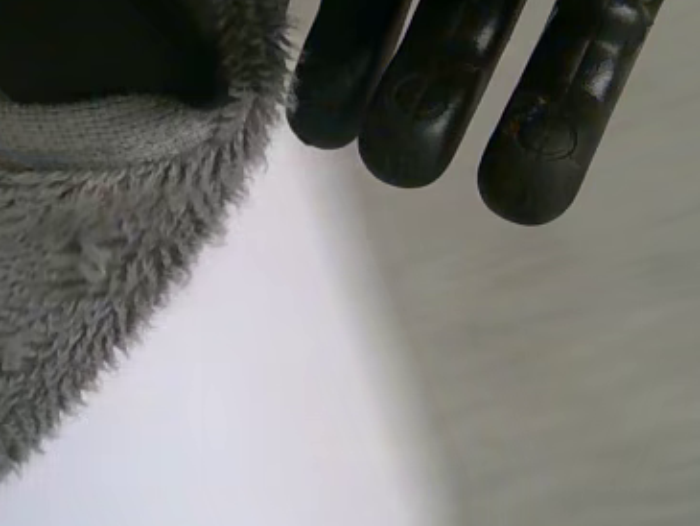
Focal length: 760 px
depth reading for the point at x=486, y=440 (millimeters): 684
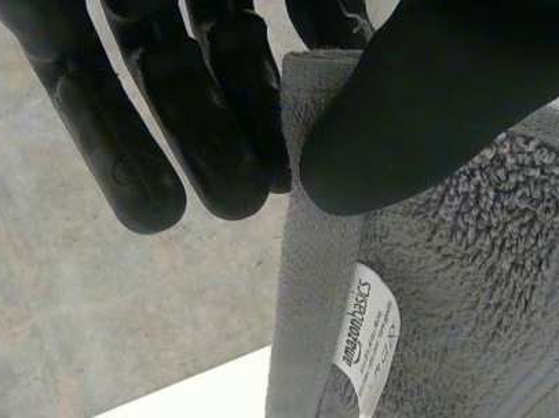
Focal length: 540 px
depth reading for the point at x=54, y=183 (millimeters): 618
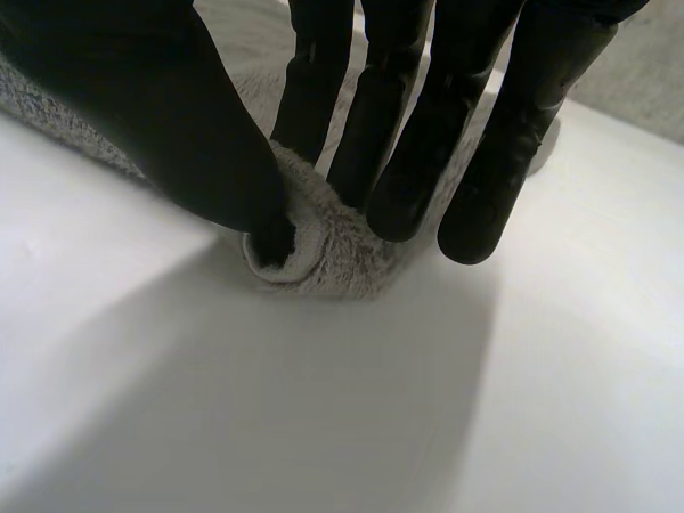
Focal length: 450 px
depth reading for the point at x=585, y=147 (millimeters): 485
